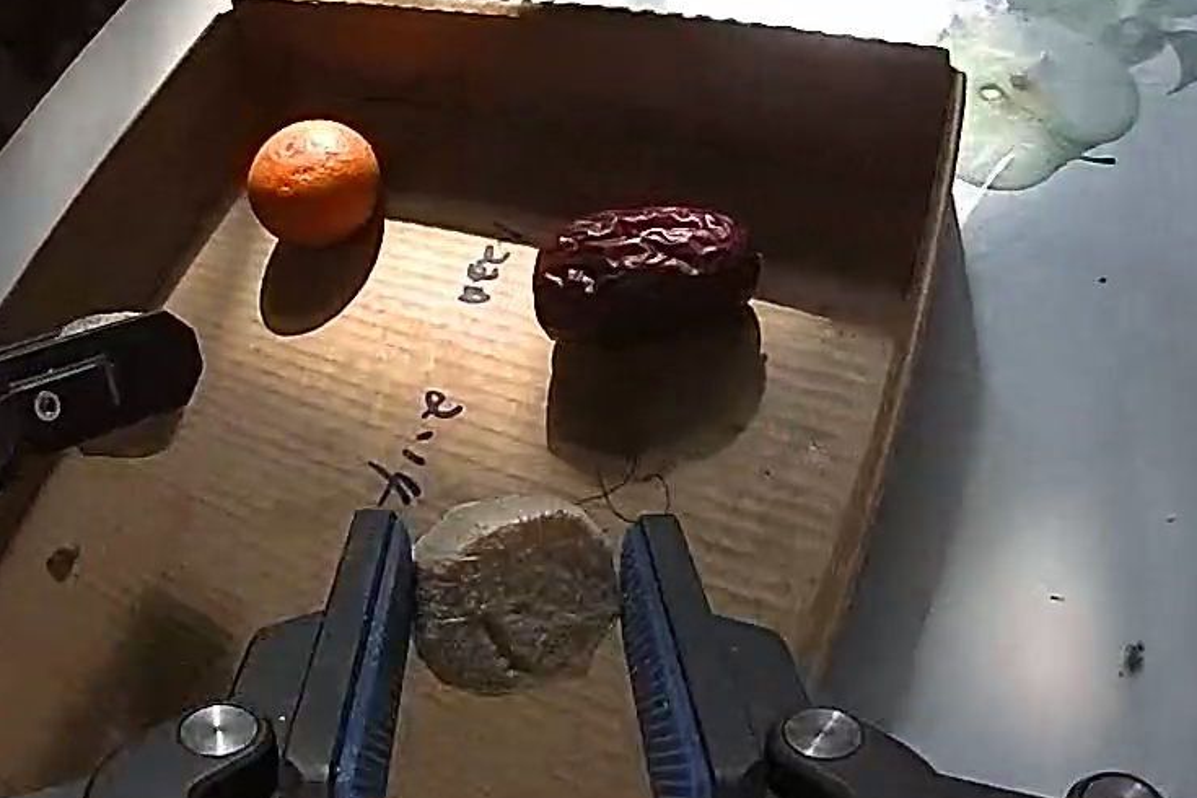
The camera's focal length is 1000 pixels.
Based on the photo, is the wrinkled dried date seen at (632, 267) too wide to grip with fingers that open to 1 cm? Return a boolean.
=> True
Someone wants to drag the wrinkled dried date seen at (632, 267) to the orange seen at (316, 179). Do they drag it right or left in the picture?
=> left
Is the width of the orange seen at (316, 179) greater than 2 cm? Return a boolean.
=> True
